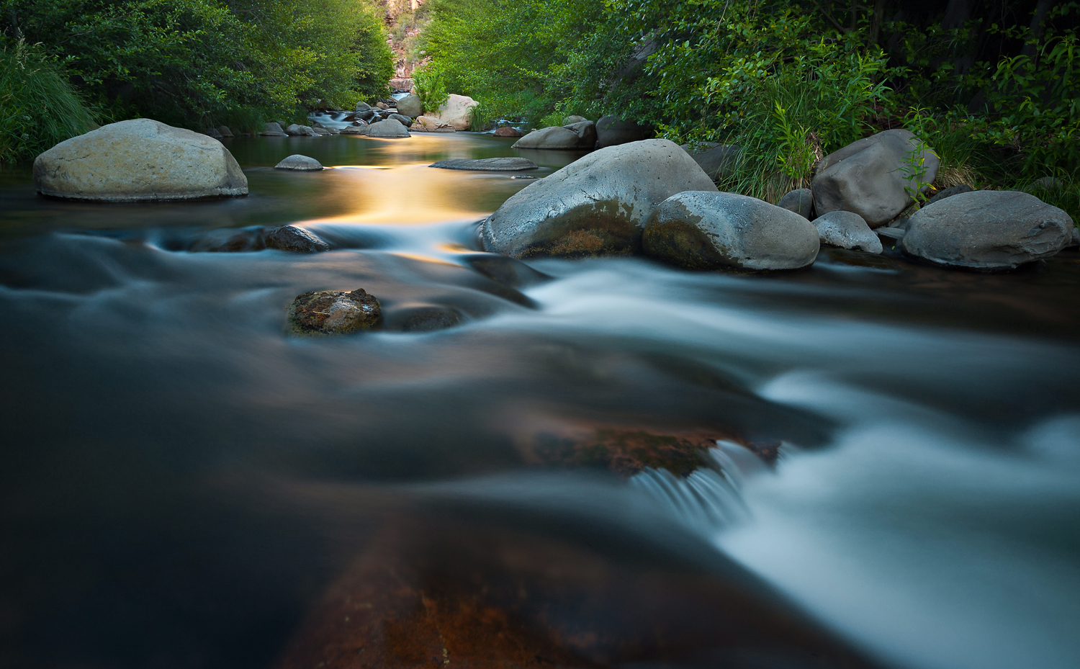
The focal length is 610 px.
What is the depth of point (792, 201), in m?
5.621
